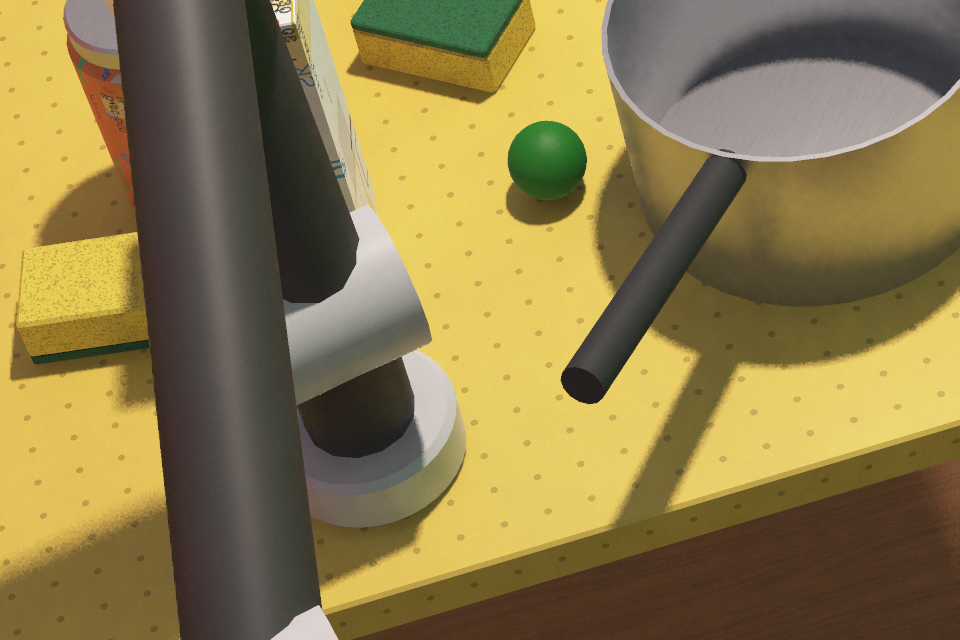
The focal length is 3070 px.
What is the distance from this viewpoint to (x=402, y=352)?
4.842 ft

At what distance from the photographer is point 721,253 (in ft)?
5.15

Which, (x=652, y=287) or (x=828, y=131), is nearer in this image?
(x=652, y=287)

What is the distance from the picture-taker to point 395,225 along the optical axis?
167.1 cm

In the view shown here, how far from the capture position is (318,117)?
5.061 ft

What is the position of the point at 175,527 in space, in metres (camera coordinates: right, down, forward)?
(-0.120, 0.082, 1.213)

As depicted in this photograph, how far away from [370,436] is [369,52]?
308 millimetres

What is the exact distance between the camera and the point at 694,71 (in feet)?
5.53

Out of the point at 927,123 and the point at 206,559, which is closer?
the point at 206,559

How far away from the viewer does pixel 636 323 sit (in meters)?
1.42

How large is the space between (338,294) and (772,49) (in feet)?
1.20

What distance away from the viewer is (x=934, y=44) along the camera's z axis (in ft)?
5.45

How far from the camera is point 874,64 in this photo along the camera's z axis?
1.68 metres

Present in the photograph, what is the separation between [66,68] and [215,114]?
21.37 inches

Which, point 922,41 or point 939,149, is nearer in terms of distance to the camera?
point 939,149

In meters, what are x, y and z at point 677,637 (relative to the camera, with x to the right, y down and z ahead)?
(0.165, 0.266, 2.568)

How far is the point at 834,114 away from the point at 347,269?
1.120 feet
